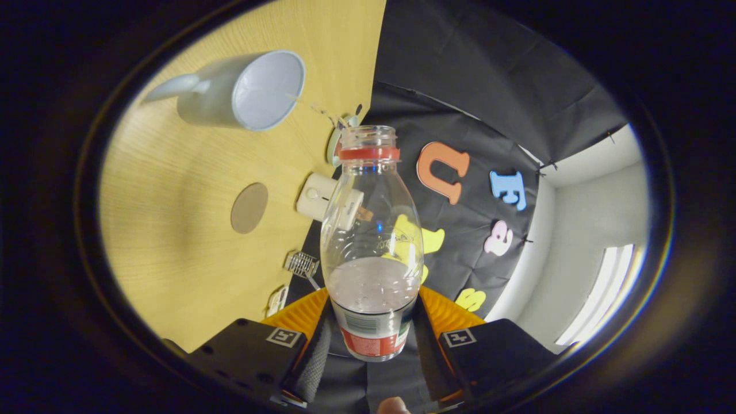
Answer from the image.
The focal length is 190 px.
What's the distance to pixel (525,267) from the camera position? (in m) Leave out the unit.
1.237
What's the distance to the bottle near (371,241) from the camera position? (in m) Leave out the unit.
0.088
What's the distance to pixel (444,260) from the camera position? (in m) Leave out the unit.
0.957
What's the distance to pixel (283,190) from the camera position? (in m) Leave out the unit.
0.371
